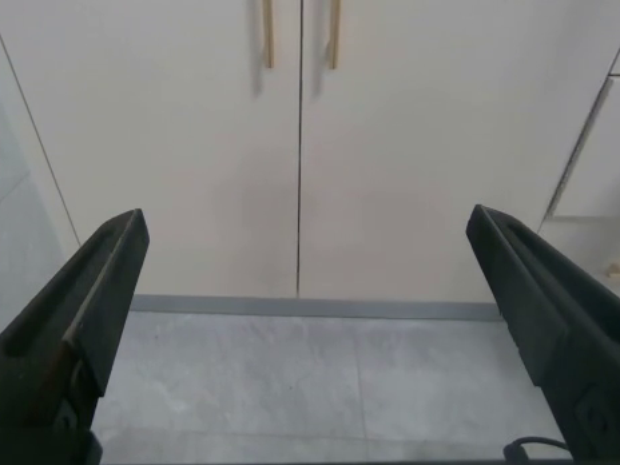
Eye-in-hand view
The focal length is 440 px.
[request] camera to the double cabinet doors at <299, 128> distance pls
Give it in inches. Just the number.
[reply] 25.7
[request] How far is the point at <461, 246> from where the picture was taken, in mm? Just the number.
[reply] 792
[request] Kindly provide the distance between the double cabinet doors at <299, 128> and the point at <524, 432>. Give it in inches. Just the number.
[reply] 26.9
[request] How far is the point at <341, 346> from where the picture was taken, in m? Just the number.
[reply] 0.930
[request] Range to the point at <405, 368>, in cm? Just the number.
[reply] 90.0
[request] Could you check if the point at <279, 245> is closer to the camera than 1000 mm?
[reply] yes
